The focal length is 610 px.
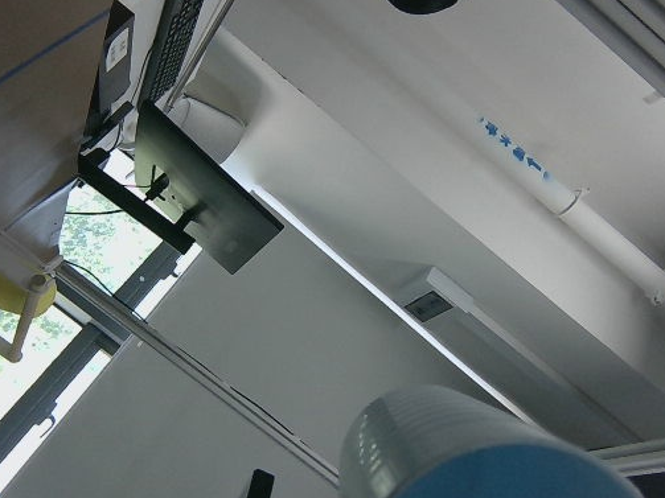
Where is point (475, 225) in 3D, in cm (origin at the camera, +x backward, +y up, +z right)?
(-250.8, 9.7, 57.5)

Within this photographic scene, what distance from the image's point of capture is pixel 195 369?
138.1 cm

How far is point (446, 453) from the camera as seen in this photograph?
178 mm

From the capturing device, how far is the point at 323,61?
2.475 metres

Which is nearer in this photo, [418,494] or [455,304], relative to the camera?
[418,494]

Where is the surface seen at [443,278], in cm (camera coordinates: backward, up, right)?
(-272.9, -12.7, 48.7)

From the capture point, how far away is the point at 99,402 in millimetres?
2406

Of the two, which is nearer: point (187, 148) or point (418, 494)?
point (418, 494)

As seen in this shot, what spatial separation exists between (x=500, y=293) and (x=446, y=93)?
878 mm

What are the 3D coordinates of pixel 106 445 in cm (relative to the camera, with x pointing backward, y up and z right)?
(-237.1, -76.8, -88.1)

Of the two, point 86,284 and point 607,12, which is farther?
point 86,284

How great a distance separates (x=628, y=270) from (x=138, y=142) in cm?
224.7

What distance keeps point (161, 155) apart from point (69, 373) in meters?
1.780

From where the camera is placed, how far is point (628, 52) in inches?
18.98

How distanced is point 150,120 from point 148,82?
1.288 feet

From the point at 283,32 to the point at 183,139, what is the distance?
5.183ft

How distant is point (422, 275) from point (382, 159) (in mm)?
620

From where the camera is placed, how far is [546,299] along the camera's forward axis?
2548mm

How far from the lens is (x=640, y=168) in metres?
2.741

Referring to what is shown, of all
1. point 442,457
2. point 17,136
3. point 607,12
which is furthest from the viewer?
point 17,136

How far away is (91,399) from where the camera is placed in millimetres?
2398

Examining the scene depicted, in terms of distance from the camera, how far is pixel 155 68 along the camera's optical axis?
133.9cm

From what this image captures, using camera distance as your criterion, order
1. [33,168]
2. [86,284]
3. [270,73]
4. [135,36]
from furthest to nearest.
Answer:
[270,73]
[86,284]
[135,36]
[33,168]
